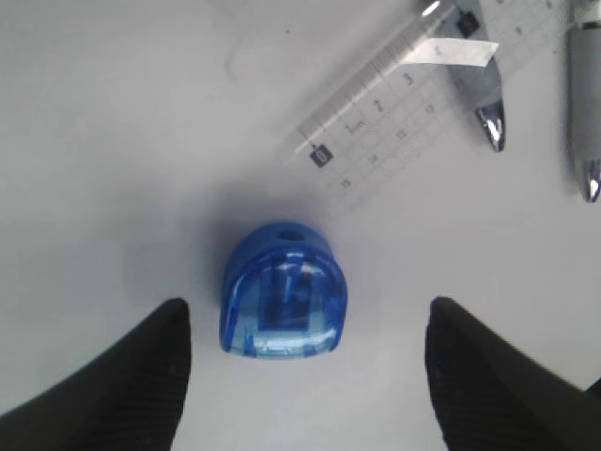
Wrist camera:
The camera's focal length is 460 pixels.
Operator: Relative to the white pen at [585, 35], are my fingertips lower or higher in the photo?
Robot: lower
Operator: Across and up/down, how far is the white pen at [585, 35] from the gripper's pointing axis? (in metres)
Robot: right 0.077 m and up 0.072 m
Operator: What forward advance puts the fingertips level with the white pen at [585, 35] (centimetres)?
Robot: 3.8 cm
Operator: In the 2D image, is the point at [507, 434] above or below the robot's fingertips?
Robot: below
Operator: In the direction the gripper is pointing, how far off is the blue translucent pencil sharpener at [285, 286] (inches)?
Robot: 0.4 in
